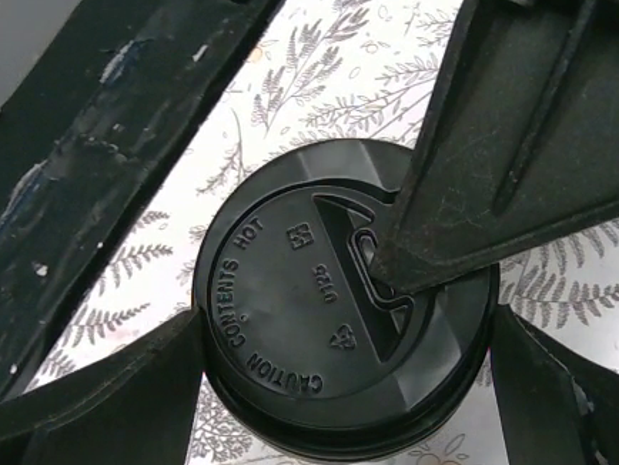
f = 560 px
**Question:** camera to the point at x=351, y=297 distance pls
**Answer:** 5.8 in, roughly.

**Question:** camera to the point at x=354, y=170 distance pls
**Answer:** 6.3 in, roughly.

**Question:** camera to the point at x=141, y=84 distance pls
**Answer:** 13.2 in, roughly.

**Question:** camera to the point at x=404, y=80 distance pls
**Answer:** 11.2 in, roughly.

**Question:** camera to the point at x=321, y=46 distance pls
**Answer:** 12.0 in, roughly.

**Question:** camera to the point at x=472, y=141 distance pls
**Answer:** 5.0 in, roughly.

